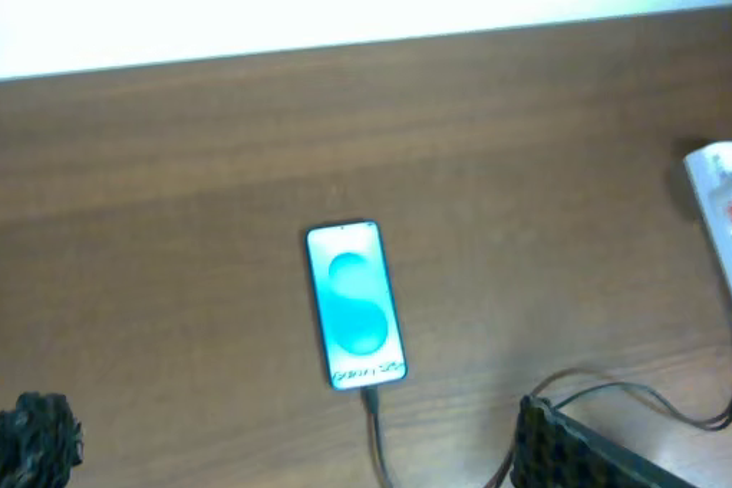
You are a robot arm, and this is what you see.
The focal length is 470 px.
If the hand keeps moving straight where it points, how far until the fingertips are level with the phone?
12.7 inches.
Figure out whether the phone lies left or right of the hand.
Right.
